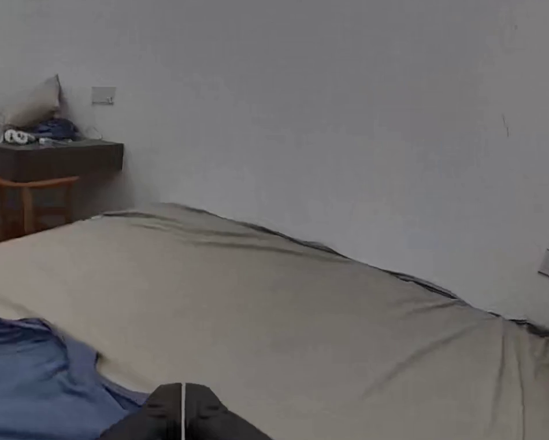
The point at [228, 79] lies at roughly one thousand two hundred ninety-six millimetres from the camera.
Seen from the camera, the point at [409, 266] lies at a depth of one thousand two hundred fifteen millimetres.
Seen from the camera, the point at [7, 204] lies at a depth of one thousand one hundred sixty-eight millimetres.
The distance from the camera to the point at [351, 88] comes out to one thousand one hundred sixty-four millimetres.
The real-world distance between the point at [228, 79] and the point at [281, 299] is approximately nine hundred thirty-one millimetres.
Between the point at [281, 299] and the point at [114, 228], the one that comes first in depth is the point at [281, 299].
